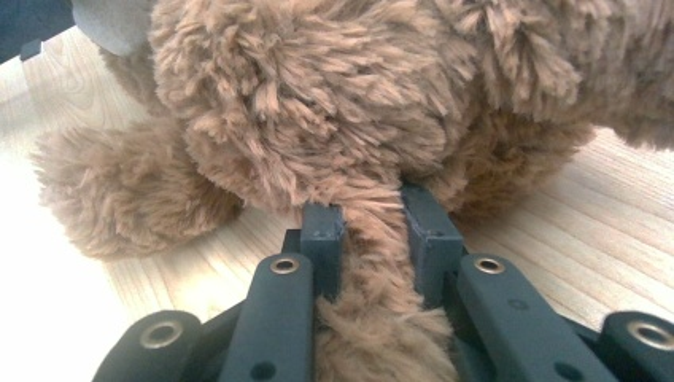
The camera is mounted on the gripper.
Based on this photo, what's the distance between pixel (x=557, y=280) and pixel (x=385, y=171)? Give it in m. Just the number.
0.078

depth of pixel (x=431, y=284)
Give it in m. Just the number.
0.075

How far is it from pixel (x=507, y=263) over to pixel (x=237, y=164)? Give it in m. Just the number.
0.067

Tell me the distance from the camera to pixel (x=312, y=43). Give it in m. Just the number.
0.077

